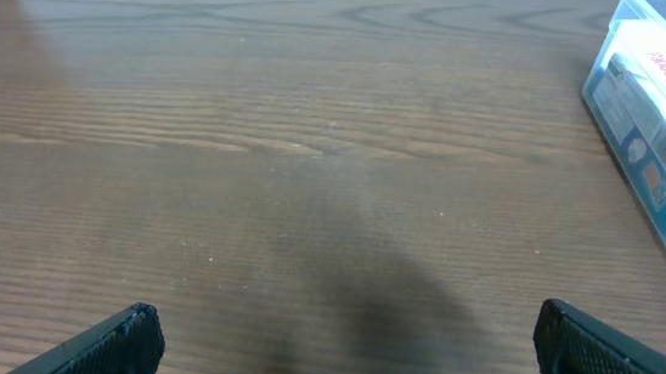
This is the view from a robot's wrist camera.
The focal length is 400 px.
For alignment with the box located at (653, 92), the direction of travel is right.
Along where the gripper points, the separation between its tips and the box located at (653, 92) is 8.0 inches.
